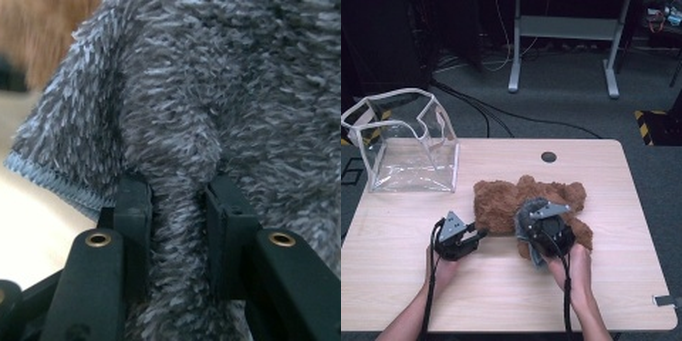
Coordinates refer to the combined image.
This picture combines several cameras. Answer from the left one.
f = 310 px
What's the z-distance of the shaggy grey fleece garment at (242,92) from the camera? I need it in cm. 9.8 centimetres.
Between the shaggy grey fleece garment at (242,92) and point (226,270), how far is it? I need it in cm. 5.3 centimetres.
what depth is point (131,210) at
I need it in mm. 76 millimetres.
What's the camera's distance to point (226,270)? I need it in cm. 8.0 centimetres.
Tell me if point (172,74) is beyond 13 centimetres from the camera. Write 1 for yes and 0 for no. 0
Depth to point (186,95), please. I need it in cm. 9.0 centimetres.
